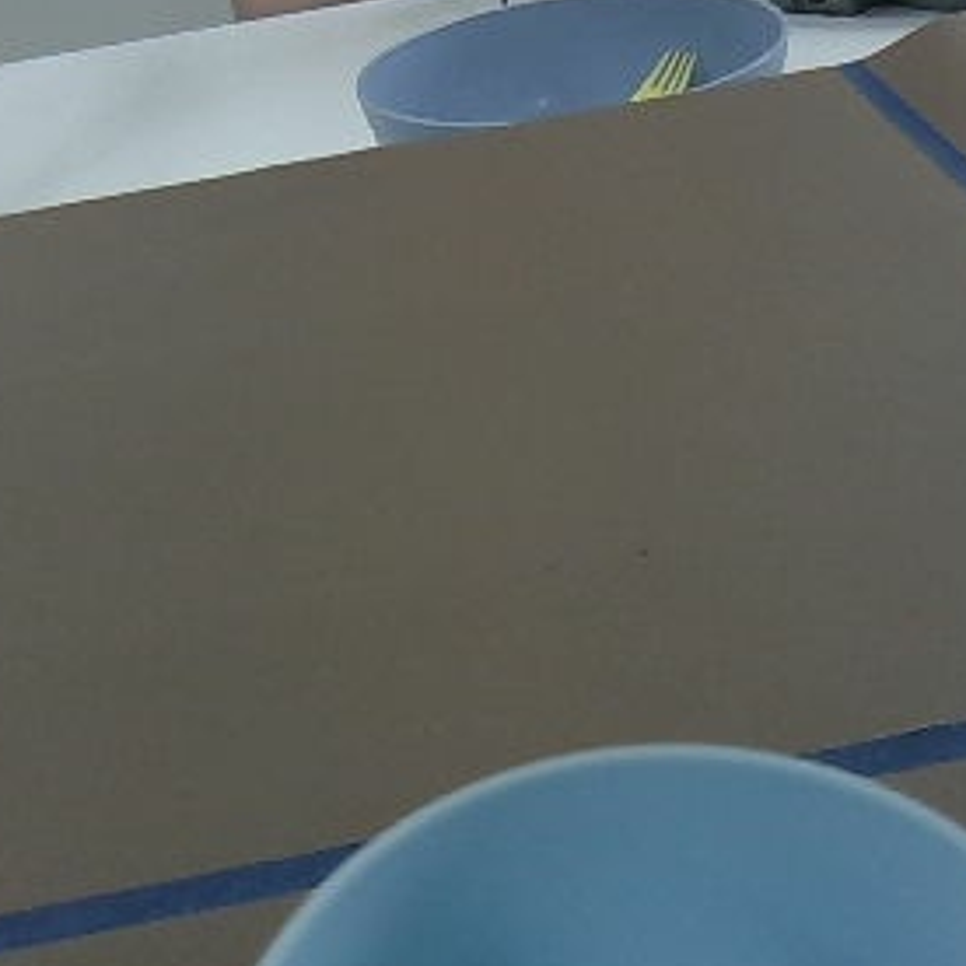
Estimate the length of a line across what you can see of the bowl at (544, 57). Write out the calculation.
Physical span ≈ 19.5 cm
Opposite edges: (358, 93), (774, 14)
Span in the image = √((774 - 358)² + (93 - 14)²) = 423 px
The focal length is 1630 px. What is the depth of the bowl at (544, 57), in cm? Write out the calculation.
Depth = focal length × physical span / span in the image = 1630 × 19.5 / 423 = 75.1 cm
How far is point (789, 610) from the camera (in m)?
0.34
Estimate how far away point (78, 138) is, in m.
1.05
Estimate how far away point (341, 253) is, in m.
0.55
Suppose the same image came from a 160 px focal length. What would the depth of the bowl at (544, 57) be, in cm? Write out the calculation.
Depth = focal length × physical span / span in the image = 160 × 19.5 / 423 = 7.4 cm
